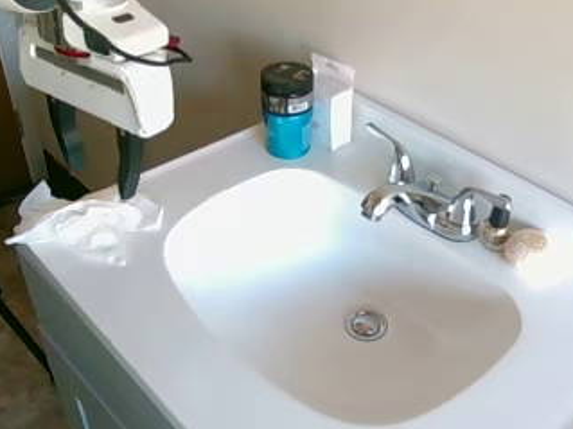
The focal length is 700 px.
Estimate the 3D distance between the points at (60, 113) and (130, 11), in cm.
16.2
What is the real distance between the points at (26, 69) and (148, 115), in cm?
18.6
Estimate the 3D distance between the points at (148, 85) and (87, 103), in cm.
9.3
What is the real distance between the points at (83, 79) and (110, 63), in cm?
6.7
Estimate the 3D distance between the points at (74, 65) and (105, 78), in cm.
4.6
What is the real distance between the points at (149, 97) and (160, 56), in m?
0.043
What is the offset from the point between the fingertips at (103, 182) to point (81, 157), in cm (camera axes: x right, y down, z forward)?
-2.9, -2.8, 1.4
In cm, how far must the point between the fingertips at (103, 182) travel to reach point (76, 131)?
6.3
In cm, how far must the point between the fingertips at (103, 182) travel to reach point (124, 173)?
6.5
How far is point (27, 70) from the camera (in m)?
0.749
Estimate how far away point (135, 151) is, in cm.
72.3
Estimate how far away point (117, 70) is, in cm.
64.5
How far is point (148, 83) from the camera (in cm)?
65.4
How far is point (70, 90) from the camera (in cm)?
71.5
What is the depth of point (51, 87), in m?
0.734
